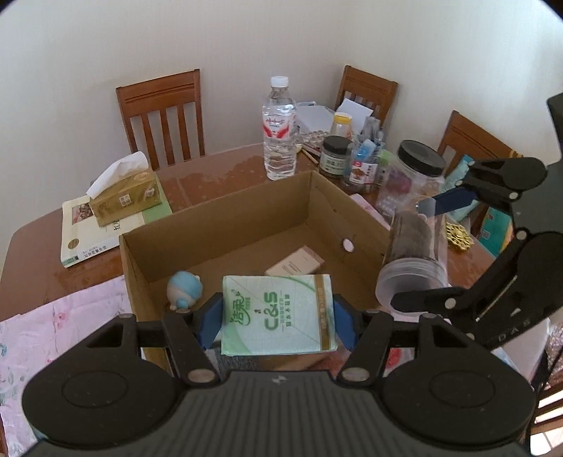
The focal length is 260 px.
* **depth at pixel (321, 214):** 411 mm.
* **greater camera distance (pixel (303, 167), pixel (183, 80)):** Pixel (183, 80).
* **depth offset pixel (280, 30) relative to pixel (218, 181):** 476 mm.
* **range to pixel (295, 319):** 133 mm.
